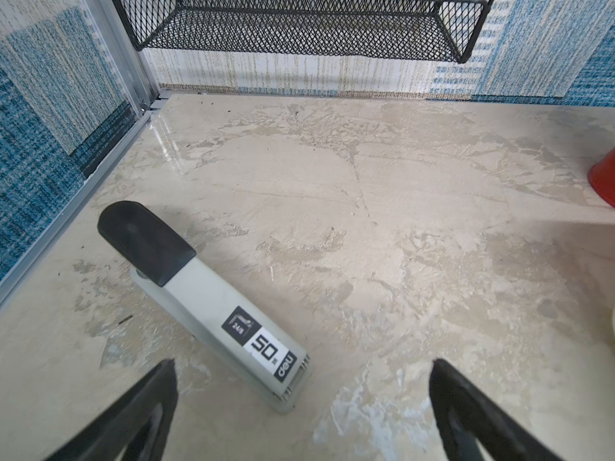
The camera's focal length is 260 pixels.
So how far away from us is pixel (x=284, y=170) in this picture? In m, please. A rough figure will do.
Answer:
0.26 metres
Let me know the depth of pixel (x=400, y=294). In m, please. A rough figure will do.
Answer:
0.18 metres
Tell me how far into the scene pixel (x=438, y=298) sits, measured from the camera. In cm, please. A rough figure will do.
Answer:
18 centimetres
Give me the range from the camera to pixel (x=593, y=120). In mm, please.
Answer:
325 millimetres
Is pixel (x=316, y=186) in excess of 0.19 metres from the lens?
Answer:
yes
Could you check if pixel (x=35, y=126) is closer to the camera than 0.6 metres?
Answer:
yes
